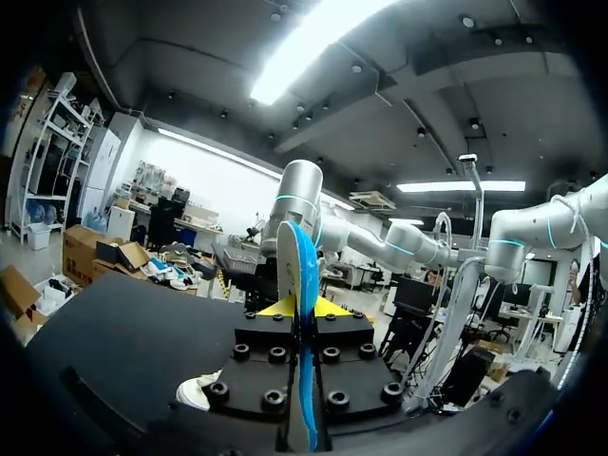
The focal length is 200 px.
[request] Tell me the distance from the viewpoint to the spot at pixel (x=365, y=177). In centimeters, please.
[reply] Approximately 552.0 cm.
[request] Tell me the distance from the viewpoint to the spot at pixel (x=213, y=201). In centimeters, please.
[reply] Approximately 445.6 cm.
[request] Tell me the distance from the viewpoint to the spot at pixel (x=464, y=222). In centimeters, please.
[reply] Approximately 434.2 cm.
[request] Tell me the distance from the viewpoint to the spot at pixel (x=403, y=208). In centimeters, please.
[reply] Approximately 551.5 cm.
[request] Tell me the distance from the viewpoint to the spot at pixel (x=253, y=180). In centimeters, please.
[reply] Approximately 497.1 cm.
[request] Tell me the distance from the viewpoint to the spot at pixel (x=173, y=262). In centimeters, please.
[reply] Approximately 128.9 cm.
